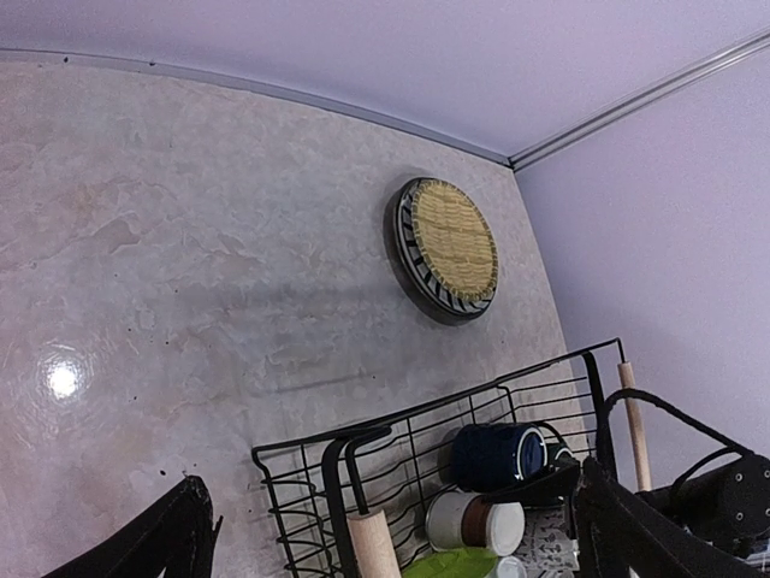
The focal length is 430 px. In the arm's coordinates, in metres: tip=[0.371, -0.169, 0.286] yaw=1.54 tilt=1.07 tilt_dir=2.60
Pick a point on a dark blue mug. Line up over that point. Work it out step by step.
Dark blue mug: at (496, 456)
Going straight down, the gripper lands at: (158, 465)
Gap right in the image ≈ 0.323 m
Gap up in the image ≈ 0.015 m
Image right, in the arm's axes = (cos(yaw), sin(yaw)) = (cos(1.54), sin(1.54)) = (0.031, 1.000)
Image up, in the arm's axes = (-sin(yaw), cos(yaw)) = (-1.000, 0.031)
Move = gap right × image right + gap up × image up = 0.323 × (0.031, 1.000) + 0.015 × (-1.000, 0.031) = (-0.005, 0.323) m
New position = tip + move = (0.371, -0.169) + (-0.005, 0.323) = (0.366, 0.154) m
Distance to move = √((-0.005)² + 0.323²) = 0.323 m
Lined up to begin with (within 0.02 m)? 0.323 ≥ 0.02, so no
